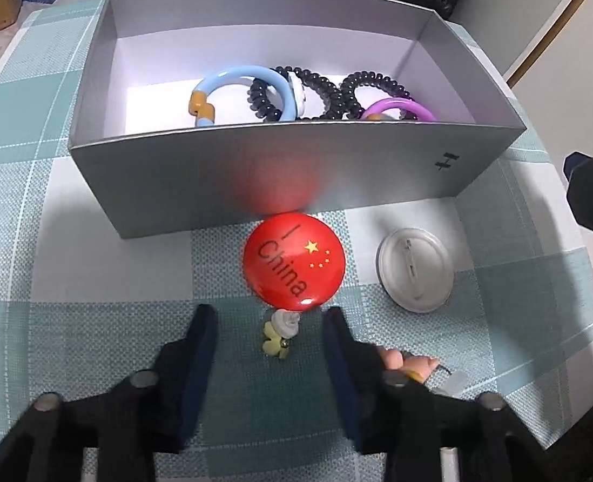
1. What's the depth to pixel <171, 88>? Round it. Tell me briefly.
Estimated at 16 centimetres.
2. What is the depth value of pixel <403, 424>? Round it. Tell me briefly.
Approximately 6 centimetres.
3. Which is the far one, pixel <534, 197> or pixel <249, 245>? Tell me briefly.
That would be pixel <534, 197>.
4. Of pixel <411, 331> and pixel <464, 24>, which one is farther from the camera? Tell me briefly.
I'd go with pixel <464, 24>.
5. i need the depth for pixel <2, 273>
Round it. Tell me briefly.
Looks like 11 centimetres.
